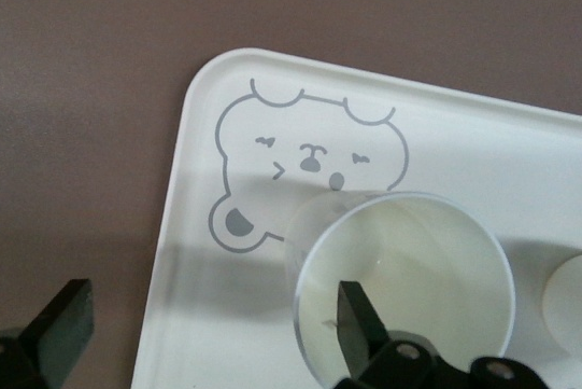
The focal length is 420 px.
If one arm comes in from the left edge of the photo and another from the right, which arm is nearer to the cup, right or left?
Right.

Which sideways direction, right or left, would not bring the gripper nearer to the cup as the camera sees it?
Left.

